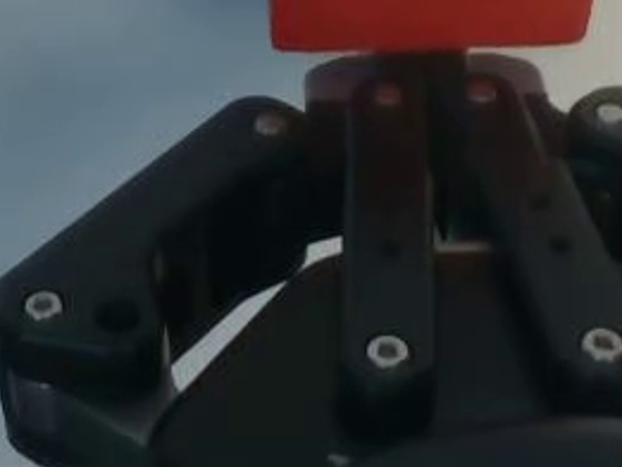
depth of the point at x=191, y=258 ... 7.0 inches.
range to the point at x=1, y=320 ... 6.2 inches.
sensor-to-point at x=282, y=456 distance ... 5.3 inches.
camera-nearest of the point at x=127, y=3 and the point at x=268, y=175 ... The point at x=268, y=175.
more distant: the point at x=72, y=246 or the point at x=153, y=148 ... The point at x=153, y=148.
